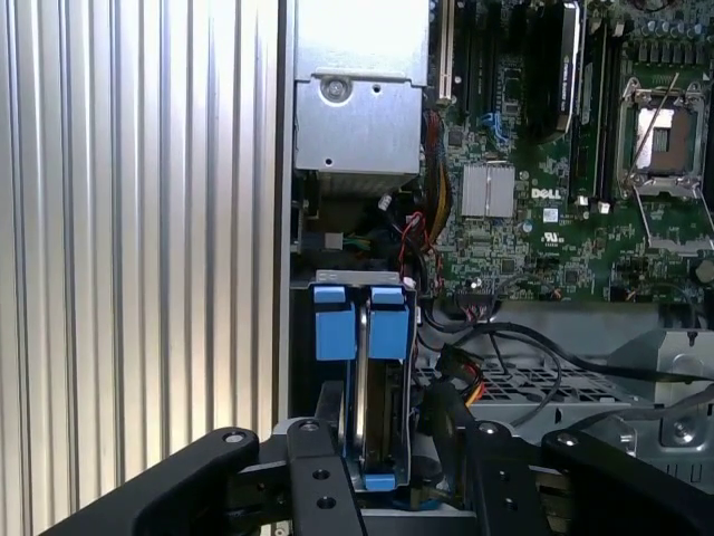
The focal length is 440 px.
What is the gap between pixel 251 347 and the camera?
396 mm

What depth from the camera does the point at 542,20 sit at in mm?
344

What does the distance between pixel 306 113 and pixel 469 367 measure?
0.513ft

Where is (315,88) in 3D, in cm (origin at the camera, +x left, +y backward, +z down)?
(2.1, -21.5, -9.0)

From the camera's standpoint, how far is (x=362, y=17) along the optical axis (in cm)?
21.4

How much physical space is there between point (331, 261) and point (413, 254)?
0.082m

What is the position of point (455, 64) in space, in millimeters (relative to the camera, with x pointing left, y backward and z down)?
(-80, -359, -171)

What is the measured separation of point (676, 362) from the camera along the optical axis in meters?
0.311

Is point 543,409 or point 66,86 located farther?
point 66,86

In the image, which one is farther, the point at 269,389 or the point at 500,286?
the point at 269,389

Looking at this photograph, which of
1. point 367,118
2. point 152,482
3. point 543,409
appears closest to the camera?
point 152,482

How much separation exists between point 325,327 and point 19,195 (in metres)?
0.317

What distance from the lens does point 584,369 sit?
372mm

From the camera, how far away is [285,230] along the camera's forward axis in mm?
217

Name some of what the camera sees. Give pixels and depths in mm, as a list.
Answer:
- disk (385, 385): 246 mm

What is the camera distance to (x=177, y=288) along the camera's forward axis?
387 mm

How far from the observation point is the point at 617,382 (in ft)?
1.116

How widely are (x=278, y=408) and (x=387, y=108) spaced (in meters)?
0.162
